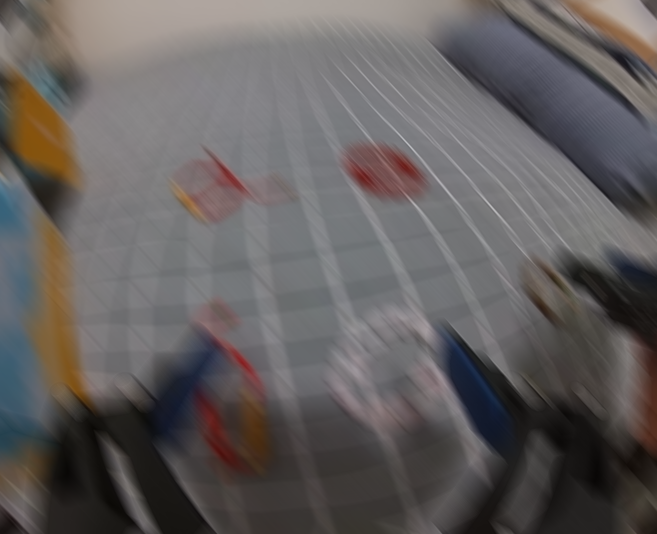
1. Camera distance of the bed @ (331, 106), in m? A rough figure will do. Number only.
0.40
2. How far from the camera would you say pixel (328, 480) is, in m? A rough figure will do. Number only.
0.12
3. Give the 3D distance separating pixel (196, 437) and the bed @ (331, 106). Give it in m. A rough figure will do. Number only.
0.47
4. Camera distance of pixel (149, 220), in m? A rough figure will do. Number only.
0.22
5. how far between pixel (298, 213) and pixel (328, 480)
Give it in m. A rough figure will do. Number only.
0.20
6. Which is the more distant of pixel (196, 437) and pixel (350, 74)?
pixel (350, 74)
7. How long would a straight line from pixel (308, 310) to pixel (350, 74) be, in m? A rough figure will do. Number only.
0.61
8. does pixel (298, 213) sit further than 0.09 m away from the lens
Yes
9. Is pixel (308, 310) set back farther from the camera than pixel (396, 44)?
No
